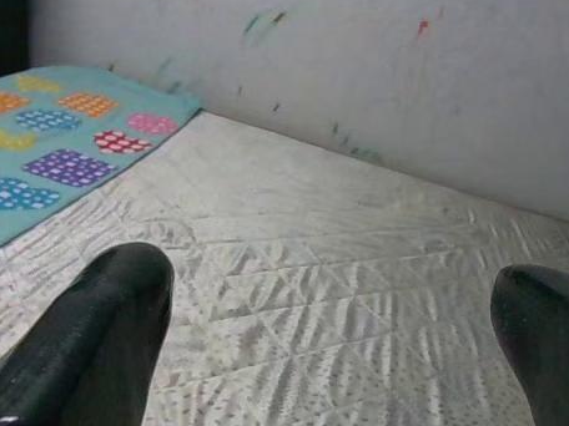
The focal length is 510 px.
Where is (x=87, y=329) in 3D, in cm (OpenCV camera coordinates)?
(-2.7, 1.6, 6.9)

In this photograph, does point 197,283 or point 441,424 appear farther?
point 197,283

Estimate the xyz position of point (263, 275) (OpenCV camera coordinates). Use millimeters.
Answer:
(-31, 100, 799)

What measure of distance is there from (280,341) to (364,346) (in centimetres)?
12.4

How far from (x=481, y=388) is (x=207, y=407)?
1.255ft

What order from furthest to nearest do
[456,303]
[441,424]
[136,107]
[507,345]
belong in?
1. [136,107]
2. [456,303]
3. [441,424]
4. [507,345]

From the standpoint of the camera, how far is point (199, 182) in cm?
104.5

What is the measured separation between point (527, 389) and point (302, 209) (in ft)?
3.142

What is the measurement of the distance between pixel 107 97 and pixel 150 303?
1.354 meters

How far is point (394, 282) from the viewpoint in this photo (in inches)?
34.49

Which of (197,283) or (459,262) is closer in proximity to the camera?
(197,283)

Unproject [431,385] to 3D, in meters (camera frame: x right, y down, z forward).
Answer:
(0.197, 0.232, 0.660)

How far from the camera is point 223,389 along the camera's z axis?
0.573 m

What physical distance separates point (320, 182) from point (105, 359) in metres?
1.142

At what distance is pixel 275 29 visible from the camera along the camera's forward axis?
138.9 centimetres

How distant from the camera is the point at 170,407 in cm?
53.4

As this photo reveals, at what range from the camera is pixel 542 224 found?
1308 mm

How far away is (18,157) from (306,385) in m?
0.698

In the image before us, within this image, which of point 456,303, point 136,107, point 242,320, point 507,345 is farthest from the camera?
point 136,107

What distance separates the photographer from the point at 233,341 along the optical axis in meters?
0.648

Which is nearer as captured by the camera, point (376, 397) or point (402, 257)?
point (376, 397)

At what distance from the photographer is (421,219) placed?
45.57 inches

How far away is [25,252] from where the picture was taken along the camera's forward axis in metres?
0.720
